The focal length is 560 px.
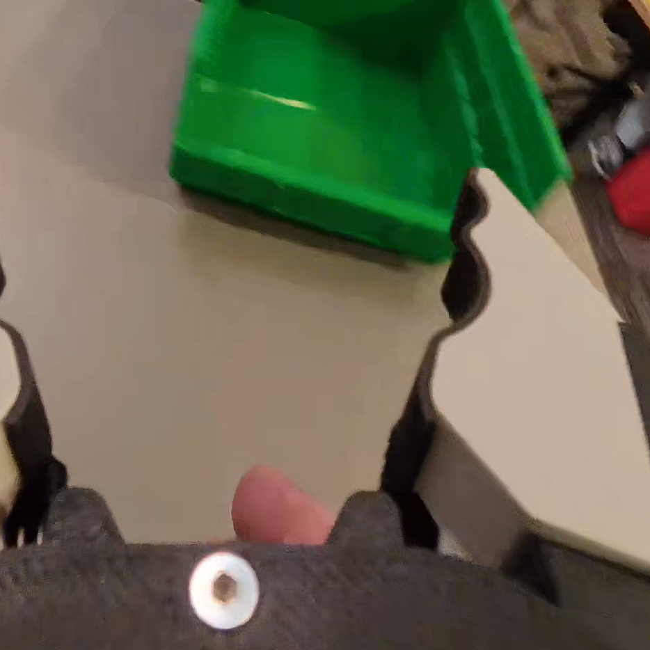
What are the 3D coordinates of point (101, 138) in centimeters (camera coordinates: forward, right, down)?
(33.0, -14.7, -12.2)

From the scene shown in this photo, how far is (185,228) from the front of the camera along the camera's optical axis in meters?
0.32

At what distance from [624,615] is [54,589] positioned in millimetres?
52

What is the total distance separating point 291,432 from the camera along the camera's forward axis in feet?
0.95

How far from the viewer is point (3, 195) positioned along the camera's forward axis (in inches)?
11.03

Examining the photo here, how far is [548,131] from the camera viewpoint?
0.34 metres

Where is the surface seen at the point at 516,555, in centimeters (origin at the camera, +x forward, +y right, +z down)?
(7.2, 1.9, 2.3)

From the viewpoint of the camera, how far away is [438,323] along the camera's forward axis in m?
0.37

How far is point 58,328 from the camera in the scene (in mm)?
261

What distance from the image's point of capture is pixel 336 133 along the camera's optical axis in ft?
1.40

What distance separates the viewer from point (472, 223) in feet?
0.36

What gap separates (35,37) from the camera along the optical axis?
0.35 m

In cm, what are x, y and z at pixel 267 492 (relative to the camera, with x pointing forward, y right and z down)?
(26.1, -2.9, 6.7)
